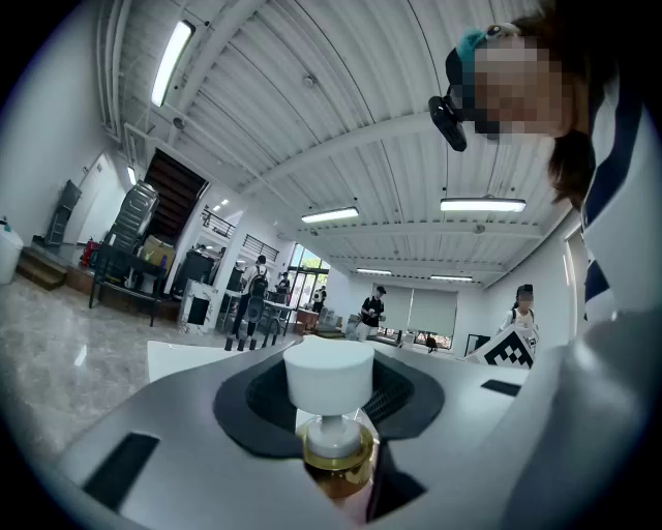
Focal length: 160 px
<question>Hey, which is nearer the camera, the spot at (433,285) or the spot at (231,255)?</question>
<answer>spot at (231,255)</answer>
<question>Let me know the depth of the spot at (188,292). (Unit: feet) Just the number.</question>
<answer>6</answer>
<question>The spot at (209,140) is how far from the camera? (Unit: feet) Just the number.</question>
<answer>6</answer>
<question>Tell me the distance between the camera and the spot at (364,275). (Unit: feet) Just the number.</question>
<answer>17</answer>
<question>the spot at (229,327) vs the spot at (389,318), which is further away</question>
<answer>spot at (389,318)</answer>
